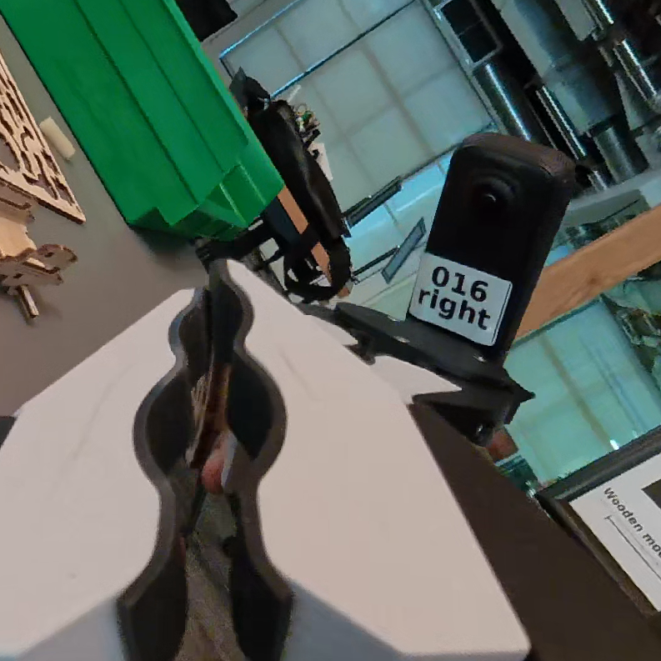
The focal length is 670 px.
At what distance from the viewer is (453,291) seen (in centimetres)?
29.5

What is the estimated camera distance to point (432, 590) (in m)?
0.07

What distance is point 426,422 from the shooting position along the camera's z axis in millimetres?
96

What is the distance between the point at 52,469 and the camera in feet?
0.26

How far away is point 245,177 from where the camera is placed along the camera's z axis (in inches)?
24.98

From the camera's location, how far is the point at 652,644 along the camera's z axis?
7.2 cm
